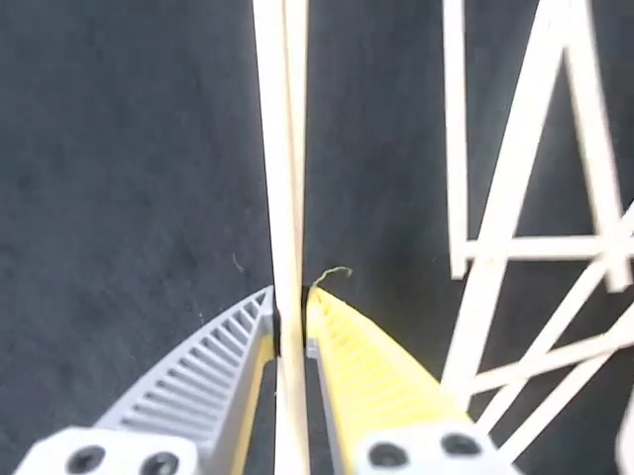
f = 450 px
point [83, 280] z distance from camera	0.196 metres
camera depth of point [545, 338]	0.171 metres
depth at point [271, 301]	0.121 metres
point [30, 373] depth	0.198 metres
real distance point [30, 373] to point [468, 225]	0.197 metres
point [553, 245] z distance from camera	0.172 metres
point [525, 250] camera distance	0.173 metres
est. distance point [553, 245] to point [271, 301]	0.116 metres
